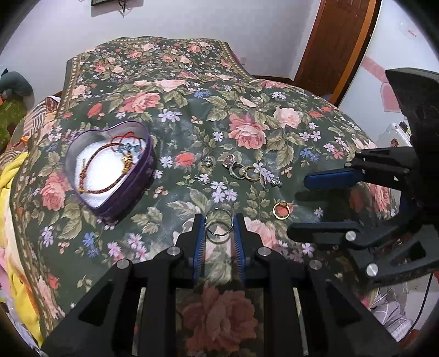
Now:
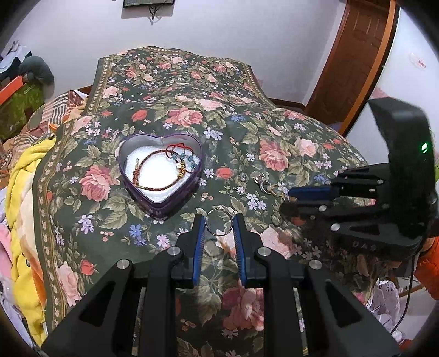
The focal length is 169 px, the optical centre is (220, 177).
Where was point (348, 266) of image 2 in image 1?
[348, 265]
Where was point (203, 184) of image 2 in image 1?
[159, 176]
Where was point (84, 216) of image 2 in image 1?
[46, 228]
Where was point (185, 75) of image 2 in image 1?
[155, 60]
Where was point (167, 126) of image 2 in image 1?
[120, 116]
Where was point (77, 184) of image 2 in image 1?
[38, 195]
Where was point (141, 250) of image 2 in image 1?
[94, 261]
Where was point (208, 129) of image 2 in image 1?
[164, 111]
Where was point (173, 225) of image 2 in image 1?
[123, 230]
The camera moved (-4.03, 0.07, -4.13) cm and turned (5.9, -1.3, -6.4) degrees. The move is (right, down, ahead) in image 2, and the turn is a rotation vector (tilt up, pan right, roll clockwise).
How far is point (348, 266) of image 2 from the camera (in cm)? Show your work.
Same point in image 1: (348, 265)
Lens distortion: too large to triangulate
Depth ≈ 14.3 cm
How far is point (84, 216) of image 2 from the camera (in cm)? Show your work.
Same point in image 1: (46, 228)
Lens distortion: too large to triangulate
Depth ≈ 14.2 cm
